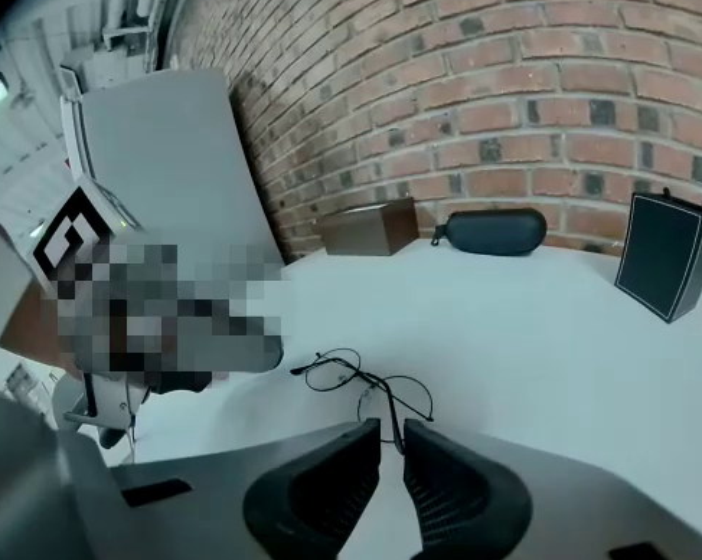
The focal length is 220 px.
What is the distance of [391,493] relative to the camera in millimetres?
89

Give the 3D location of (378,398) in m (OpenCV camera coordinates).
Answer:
(0.020, 0.093, 0.154)

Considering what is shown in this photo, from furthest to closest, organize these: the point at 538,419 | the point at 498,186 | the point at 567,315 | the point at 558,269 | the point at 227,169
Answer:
the point at 227,169
the point at 498,186
the point at 558,269
the point at 567,315
the point at 538,419

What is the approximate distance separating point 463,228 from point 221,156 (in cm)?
79.9

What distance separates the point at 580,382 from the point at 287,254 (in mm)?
1022

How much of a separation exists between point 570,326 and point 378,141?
0.499 meters

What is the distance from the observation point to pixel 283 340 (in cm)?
27.5

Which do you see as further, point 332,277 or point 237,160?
point 237,160

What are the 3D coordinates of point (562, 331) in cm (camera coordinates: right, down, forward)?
(19.2, 4.2, 13.8)

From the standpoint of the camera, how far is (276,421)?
6.44 inches

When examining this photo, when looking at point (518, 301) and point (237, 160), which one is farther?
point (237, 160)

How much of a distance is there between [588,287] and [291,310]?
1.376 ft

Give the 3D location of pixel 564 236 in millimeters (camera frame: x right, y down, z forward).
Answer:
(366, -92, 275)

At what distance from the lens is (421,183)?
43.7cm

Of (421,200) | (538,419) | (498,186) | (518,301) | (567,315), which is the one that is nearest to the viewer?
(538,419)

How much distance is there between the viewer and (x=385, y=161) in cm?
47.2

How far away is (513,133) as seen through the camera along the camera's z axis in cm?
27.3

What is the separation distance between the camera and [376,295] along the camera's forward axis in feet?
0.994

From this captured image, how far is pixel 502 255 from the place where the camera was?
30.2cm

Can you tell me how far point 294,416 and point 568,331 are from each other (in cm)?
26.1

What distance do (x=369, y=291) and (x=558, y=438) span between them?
0.911 feet

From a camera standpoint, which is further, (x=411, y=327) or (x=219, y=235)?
(x=219, y=235)

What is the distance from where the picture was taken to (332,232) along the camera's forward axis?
20.03 inches
